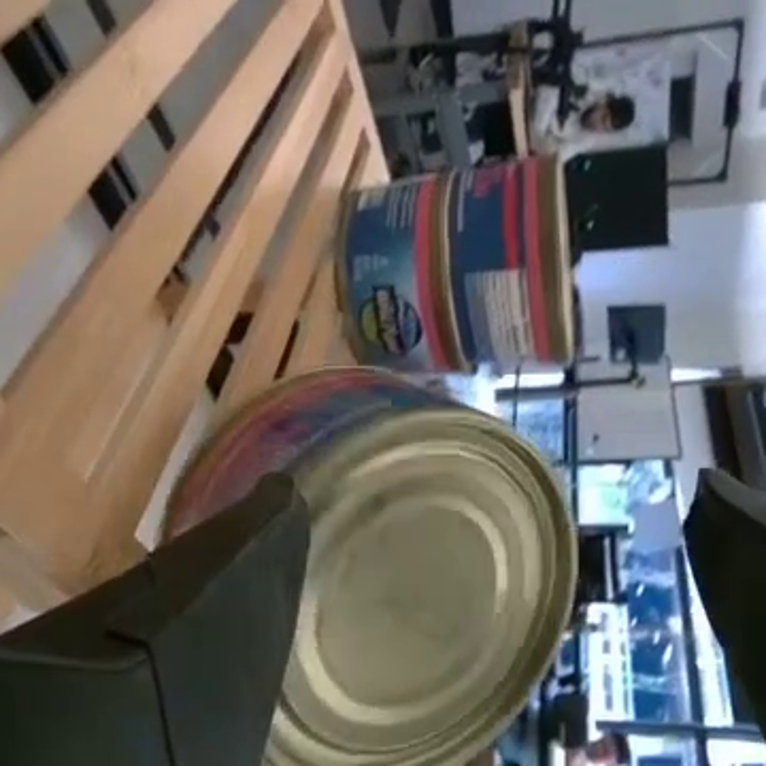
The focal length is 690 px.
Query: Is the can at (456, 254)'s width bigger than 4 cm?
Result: yes
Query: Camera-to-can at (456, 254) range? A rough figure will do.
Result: Close to 25 cm.
